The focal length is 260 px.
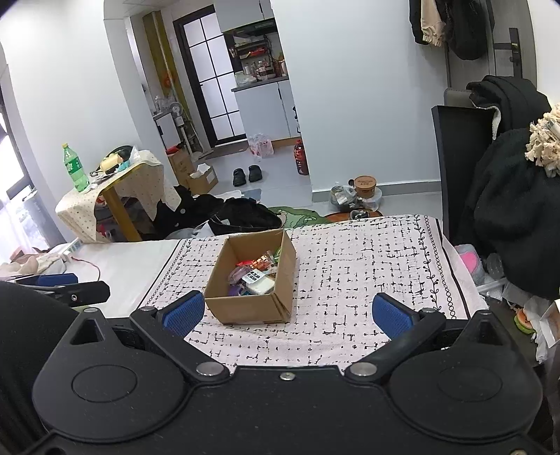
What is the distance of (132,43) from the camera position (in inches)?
83.54

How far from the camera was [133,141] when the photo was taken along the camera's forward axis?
61.17 inches

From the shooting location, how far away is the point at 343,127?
137.4cm

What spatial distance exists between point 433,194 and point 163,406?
1.725m

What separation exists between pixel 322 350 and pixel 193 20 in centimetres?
351.2

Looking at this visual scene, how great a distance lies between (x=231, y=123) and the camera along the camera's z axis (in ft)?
10.038

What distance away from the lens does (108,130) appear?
147.0 cm

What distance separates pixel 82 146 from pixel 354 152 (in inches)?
78.22

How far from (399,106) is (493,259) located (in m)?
1.098

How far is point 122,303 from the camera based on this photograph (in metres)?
0.622

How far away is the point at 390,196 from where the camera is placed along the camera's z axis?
153.9 centimetres

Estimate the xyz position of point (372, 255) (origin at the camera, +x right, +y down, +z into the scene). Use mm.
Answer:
(186, 54, 553)

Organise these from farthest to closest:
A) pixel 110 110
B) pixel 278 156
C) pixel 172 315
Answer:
pixel 278 156, pixel 110 110, pixel 172 315

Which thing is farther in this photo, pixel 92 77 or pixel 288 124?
pixel 288 124

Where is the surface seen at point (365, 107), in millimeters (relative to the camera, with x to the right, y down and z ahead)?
(427, -674, 1273)

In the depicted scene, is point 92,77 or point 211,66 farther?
point 211,66

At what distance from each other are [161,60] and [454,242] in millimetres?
3534

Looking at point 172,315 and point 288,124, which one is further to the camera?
point 288,124

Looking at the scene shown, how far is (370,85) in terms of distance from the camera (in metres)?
1.190

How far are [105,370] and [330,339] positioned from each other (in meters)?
0.429

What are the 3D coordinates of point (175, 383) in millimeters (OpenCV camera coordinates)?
(-25, 34, 47)

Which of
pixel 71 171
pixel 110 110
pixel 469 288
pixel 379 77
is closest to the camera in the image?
pixel 469 288

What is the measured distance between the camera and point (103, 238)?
38.53 inches
